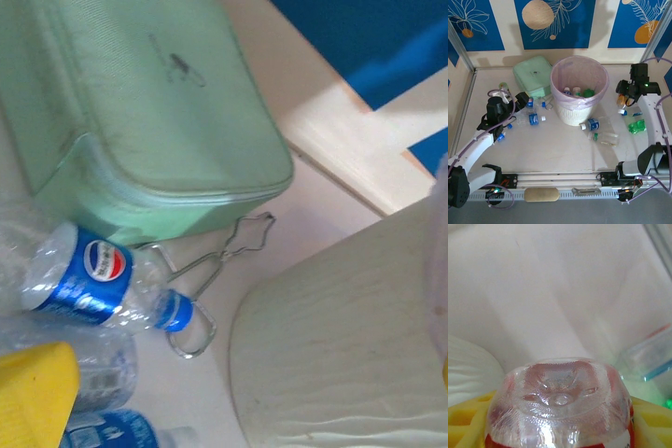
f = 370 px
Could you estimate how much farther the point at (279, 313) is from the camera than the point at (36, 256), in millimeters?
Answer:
106 millimetres behind.
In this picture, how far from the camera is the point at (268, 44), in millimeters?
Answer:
479 millimetres or so.
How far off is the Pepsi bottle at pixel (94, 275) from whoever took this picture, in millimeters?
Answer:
Roughly 223 millimetres.
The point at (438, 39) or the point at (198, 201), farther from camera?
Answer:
The point at (438, 39) lies farther out.
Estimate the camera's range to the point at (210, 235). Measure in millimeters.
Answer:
Its depth is about 385 millimetres.
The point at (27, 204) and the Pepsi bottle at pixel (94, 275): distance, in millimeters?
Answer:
It comes to 54 millimetres.
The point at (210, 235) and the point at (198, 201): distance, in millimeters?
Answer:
The distance is about 124 millimetres.
